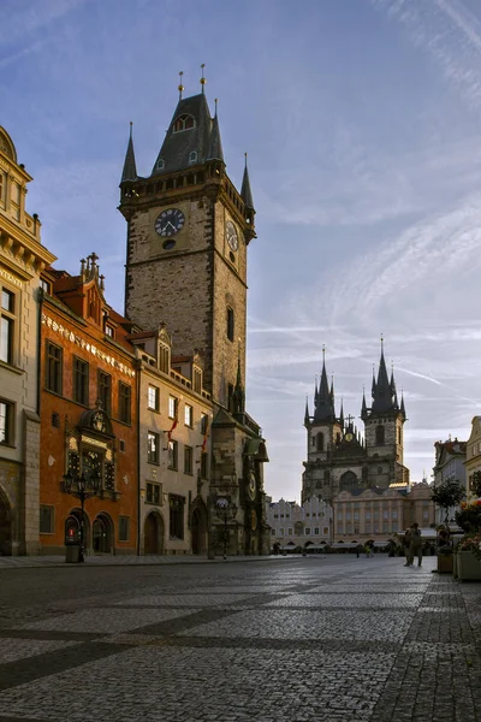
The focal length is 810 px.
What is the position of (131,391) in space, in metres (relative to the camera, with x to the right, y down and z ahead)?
(-5.45, 1.53, 40.56)

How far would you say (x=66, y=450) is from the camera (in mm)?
32781

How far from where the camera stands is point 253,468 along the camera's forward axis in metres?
55.3

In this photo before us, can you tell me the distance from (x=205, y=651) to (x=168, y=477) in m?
39.2

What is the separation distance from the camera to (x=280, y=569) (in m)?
24.4

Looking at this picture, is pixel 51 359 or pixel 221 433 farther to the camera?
pixel 221 433

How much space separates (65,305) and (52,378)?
13.3 feet

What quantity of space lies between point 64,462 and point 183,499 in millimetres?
15265

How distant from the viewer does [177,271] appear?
55219 millimetres

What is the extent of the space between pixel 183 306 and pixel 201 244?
4349 millimetres

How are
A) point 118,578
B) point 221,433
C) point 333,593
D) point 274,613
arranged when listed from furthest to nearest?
point 221,433
point 118,578
point 333,593
point 274,613

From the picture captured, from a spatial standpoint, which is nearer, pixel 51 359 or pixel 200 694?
pixel 200 694

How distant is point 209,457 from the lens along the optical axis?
2040 inches

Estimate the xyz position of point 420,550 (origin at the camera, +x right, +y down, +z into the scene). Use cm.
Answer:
(623, 657, 2809)

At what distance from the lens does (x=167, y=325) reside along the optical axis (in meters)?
54.5

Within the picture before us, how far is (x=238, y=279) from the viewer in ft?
196

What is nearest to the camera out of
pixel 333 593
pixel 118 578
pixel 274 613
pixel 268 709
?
pixel 268 709

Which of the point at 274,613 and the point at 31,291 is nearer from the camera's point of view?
the point at 274,613

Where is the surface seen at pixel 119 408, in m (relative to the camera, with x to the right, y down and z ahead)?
(-5.83, 2.29, 39.09)

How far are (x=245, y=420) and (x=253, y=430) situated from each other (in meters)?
2.59

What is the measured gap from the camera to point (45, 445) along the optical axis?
3122 cm

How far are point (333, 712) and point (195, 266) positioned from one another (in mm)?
51490

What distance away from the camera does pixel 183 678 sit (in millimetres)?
4844
